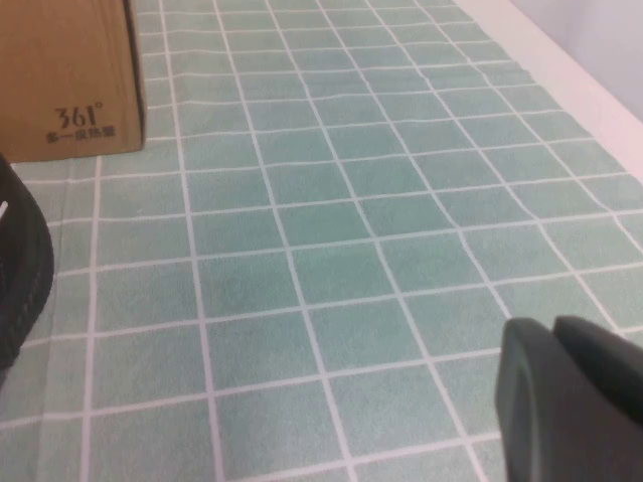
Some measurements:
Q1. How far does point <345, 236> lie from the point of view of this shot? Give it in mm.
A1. 343 millimetres.

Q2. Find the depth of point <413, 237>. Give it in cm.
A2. 34.6 centimetres.

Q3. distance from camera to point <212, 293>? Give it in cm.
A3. 30.5 centimetres.

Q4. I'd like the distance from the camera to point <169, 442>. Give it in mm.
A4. 245 millimetres.

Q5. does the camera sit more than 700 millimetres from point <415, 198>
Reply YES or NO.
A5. NO.

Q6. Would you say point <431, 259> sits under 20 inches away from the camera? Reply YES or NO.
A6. YES.

